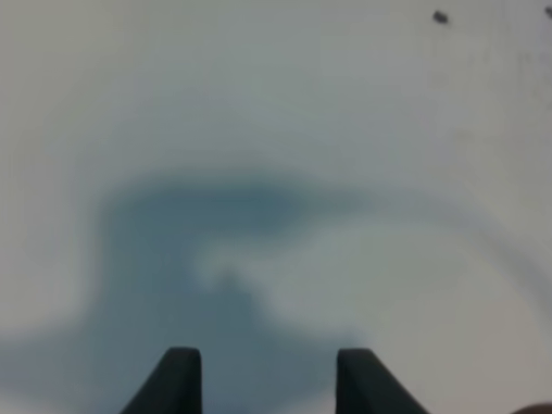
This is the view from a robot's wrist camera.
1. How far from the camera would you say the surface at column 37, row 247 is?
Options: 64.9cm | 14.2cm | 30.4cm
30.4cm
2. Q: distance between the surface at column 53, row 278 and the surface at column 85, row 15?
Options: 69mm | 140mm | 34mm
140mm
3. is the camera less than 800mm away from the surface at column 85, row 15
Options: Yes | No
Yes
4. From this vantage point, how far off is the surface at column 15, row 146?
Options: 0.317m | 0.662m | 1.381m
0.317m
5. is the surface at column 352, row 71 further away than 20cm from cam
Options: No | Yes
Yes
